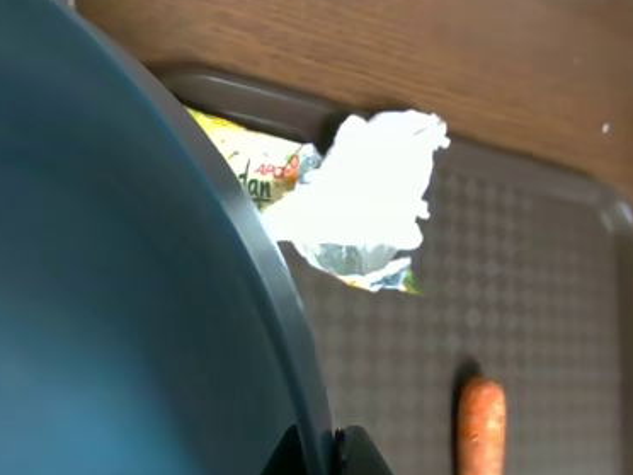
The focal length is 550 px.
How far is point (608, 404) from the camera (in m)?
0.430
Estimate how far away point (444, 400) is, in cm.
35.3
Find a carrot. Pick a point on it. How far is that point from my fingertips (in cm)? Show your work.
Where the fingertips would meet: pixel (313, 454), depth: about 9.5 cm
Carrot: pixel (482, 407), depth: about 33.7 cm
Forward = object depth - fingertip depth = 33.7 - 9.5 = 24.2 cm
Right of the fingertips: about 10.1 cm
Down from the fingertips: about 5.7 cm
Distance = sqrt(forward^2 + right^2 + down^2) = sqrt(24.2^2 + 10.1^2 + 5.7^2) = 26.8 cm
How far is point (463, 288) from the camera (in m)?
0.373
